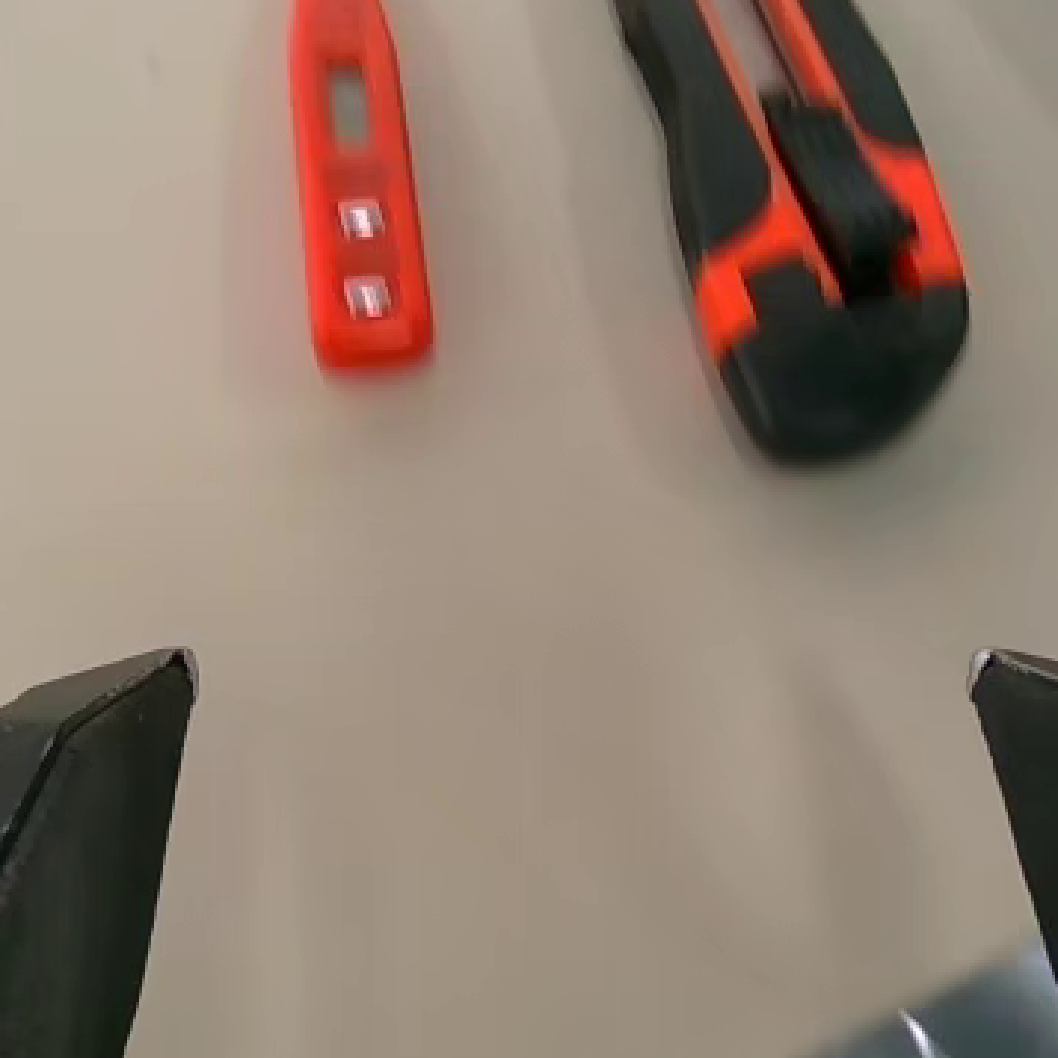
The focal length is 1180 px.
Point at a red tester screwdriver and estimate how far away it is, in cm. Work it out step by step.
Location: (371, 324)
Endpoints: (297, 148), (406, 137)
Apparent size = sqrt((406 - 297)^2 + (148 - 137)^2) = 110 px
Real size: about 1.6 cm
Distance from the camera = focal length * real size / apparent size = 1180 * 1.6 / 110 = 17.2 cm
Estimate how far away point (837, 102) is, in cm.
16.8
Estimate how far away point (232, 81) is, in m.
0.181
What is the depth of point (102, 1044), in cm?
7.9
